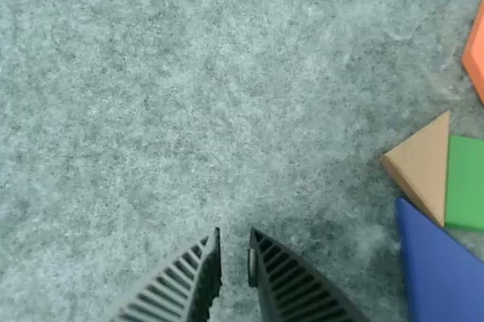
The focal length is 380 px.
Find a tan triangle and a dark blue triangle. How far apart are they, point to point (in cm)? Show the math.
Tan triangle: at (415, 163), depth ≈ 14.6 cm
Dark blue triangle: at (455, 291), depth ≈ 13.6 cm
Gap in the image plane ≈ 4.8 cm
Depth gap = 14.6 - 13.6 = 1.0 cm
Distance = √(gap in the image plane² + depth gap²) = √(4.8² + 1.0²) = 4.9 cm
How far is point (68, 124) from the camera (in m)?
0.164
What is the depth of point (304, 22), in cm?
17.2
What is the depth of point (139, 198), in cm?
15.6
